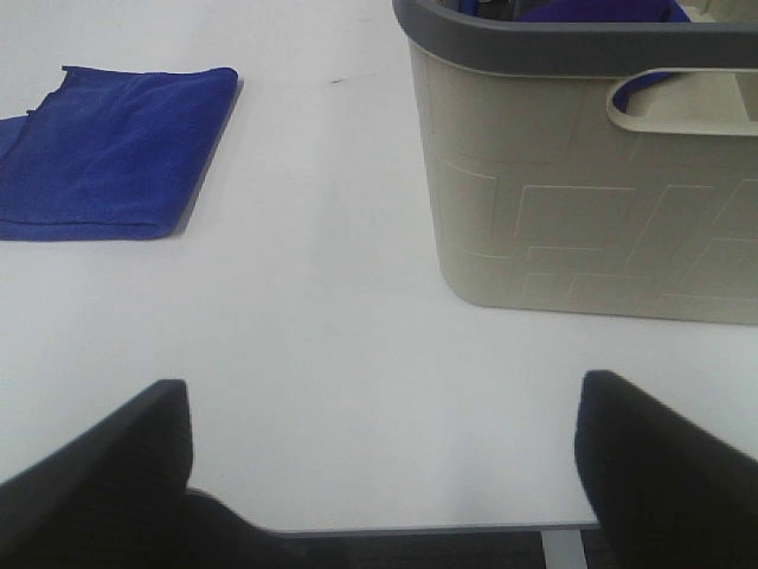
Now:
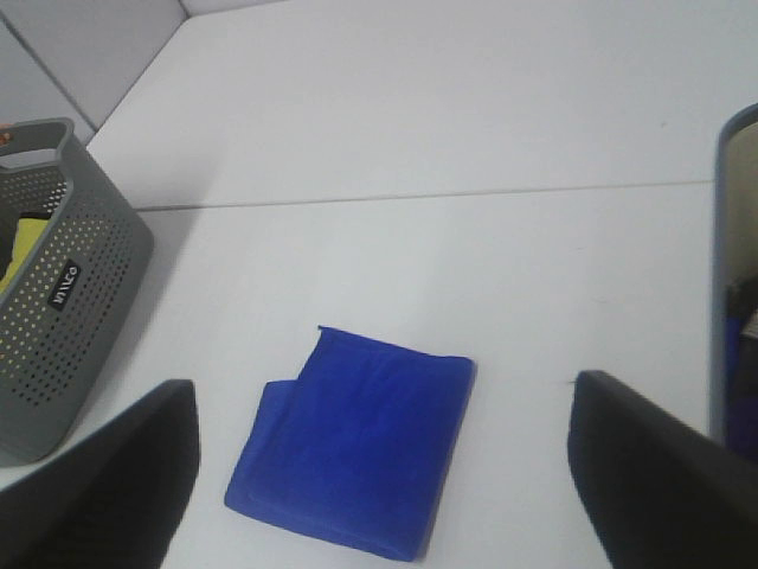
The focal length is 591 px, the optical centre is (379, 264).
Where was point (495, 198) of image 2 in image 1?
out of view
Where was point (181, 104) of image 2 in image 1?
out of view
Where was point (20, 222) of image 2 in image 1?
out of view
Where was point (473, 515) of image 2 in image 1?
[236, 191]
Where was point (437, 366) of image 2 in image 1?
[198, 80]
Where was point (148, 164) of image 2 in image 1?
out of view
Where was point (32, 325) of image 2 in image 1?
out of view
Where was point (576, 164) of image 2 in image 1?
out of view
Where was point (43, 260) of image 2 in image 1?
out of view
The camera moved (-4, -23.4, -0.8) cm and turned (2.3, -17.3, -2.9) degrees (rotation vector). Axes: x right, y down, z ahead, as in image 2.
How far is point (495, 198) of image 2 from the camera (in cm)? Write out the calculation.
Same point in image 1: out of view, so can't triangulate
Estimated depth ≈ 65.7 cm
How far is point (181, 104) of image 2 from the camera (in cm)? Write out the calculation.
Same point in image 1: out of view, so can't triangulate
Estimated depth ≈ 96.9 cm
